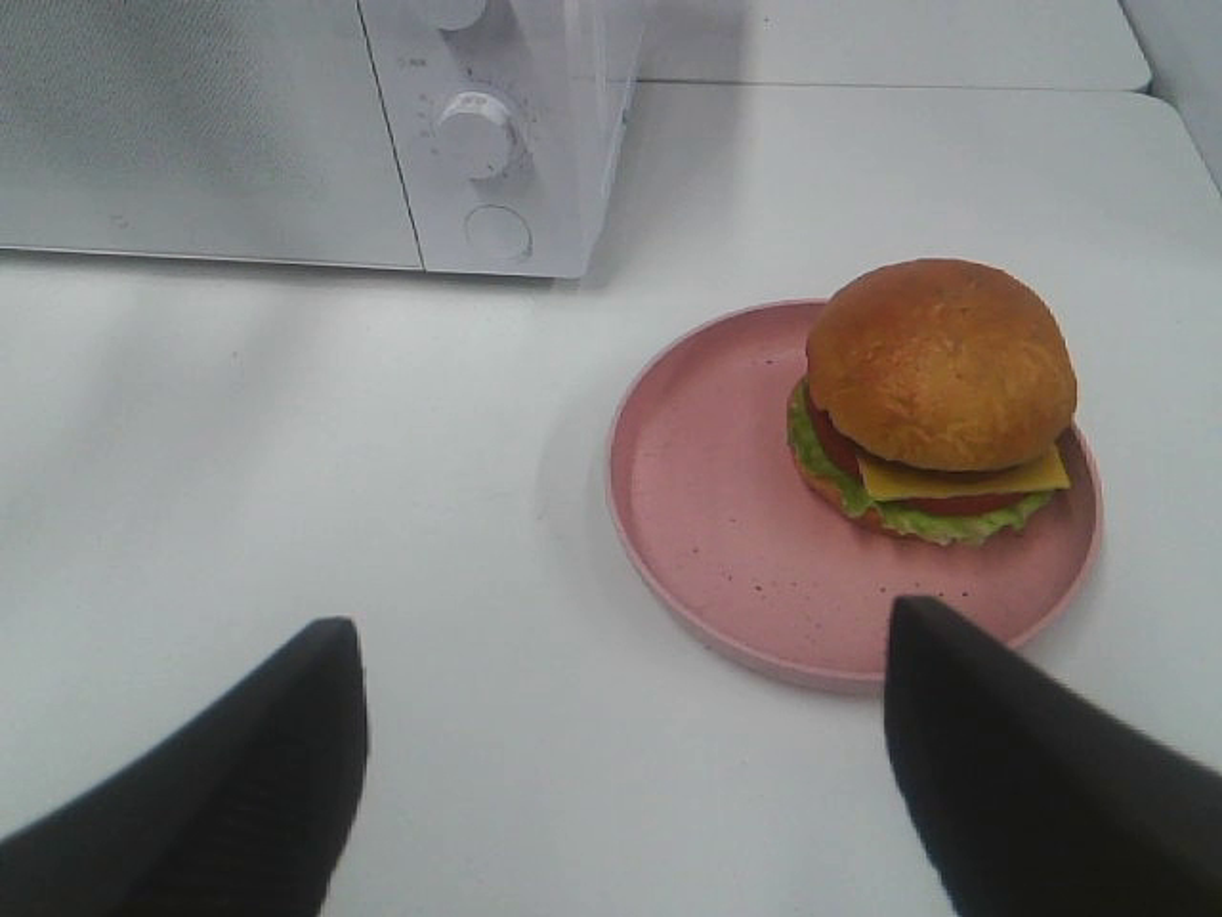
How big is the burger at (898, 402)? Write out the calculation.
Physical size ≈ 12.0 cm
Edge pixels: (789, 402), (1075, 402)
Apparent size = 1075 − 789 = 286 px
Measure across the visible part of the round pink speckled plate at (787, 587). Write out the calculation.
Physical size ≈ 20.4 cm
Edge pixels: (623, 405), (1053, 617)
Apparent size = √((1053 − 623)² + (617 − 405)²) = 479 px
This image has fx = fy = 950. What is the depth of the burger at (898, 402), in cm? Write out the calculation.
Depth = focal length × physical size / apparent size = 950 × 12.0 / 286 = 39.9 cm
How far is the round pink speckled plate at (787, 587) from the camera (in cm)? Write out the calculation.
Depth = focal length × physical size / apparent size = 950 × 20.4 / 479 = 40.5 cm
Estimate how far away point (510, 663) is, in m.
0.395
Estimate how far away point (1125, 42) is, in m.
0.721
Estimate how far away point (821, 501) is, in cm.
43.9
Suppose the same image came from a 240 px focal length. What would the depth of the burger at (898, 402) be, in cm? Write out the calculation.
Depth = focal length × physical size / apparent size = 240 × 12.0 / 286 = 10.1 cm
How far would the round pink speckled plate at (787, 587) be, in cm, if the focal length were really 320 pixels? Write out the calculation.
Depth = focal length × physical size / apparent size = 320 × 20.4 / 479 = 13.6 cm
